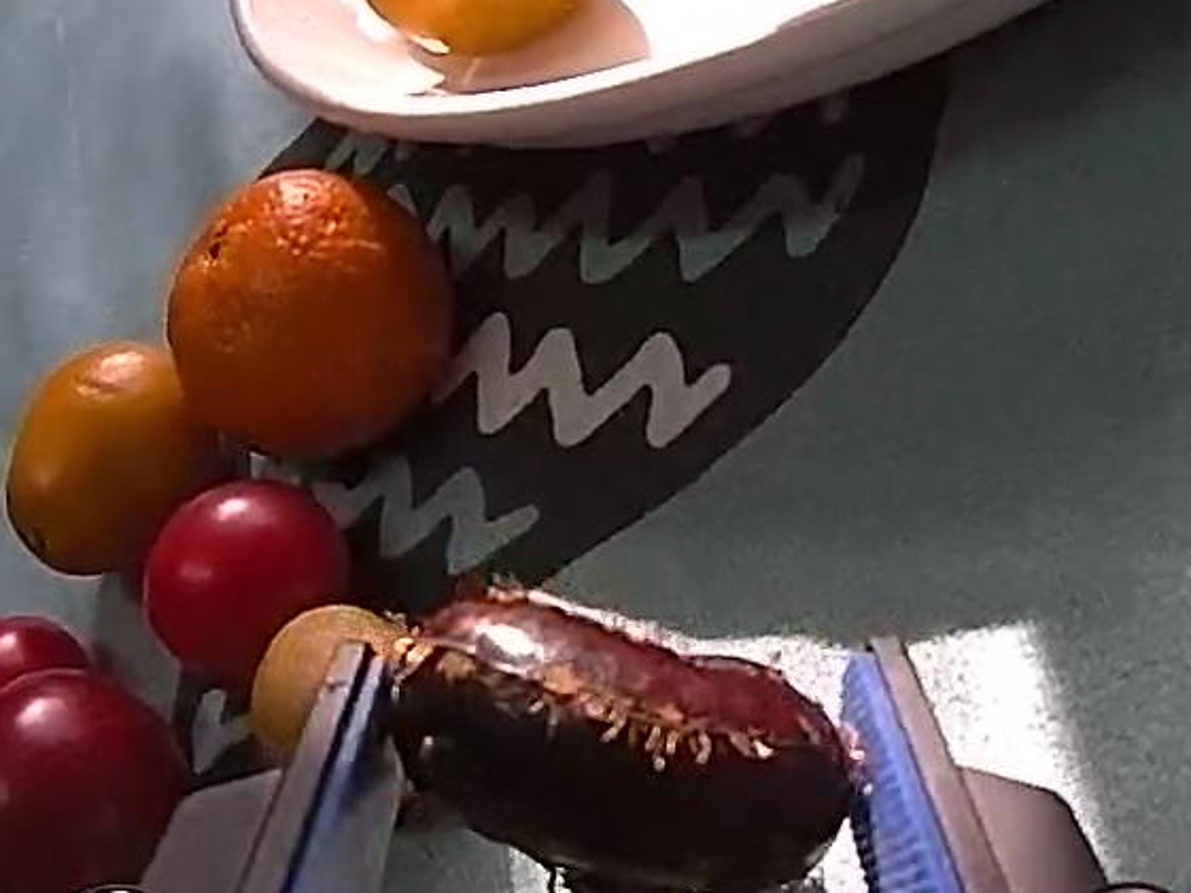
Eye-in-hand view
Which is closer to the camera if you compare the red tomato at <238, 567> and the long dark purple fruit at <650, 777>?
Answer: the long dark purple fruit
